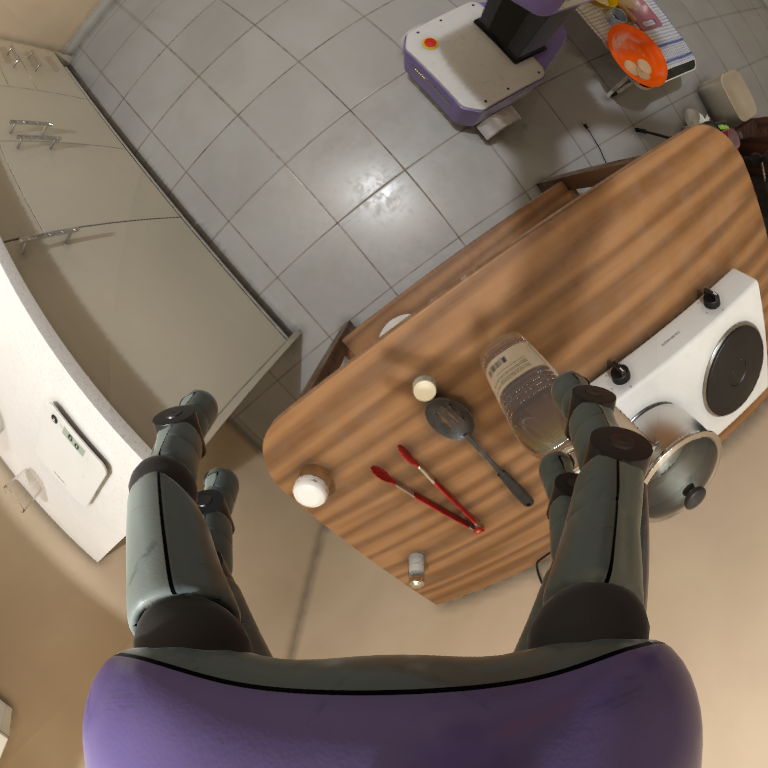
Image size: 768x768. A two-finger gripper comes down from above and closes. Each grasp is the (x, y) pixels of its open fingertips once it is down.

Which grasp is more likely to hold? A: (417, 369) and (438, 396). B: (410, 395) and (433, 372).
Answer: B

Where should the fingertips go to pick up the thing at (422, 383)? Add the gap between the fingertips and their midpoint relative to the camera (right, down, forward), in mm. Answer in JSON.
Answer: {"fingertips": [[406, 387], [442, 384]], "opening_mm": 56, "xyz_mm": [63, 3, 535]}

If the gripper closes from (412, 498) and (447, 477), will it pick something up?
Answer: Yes

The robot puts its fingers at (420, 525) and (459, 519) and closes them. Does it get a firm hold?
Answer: No

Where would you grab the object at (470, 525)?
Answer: [[426, 508], [460, 486]]

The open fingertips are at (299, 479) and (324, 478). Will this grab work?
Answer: No

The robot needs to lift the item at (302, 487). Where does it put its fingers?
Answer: [[291, 477], [334, 492]]

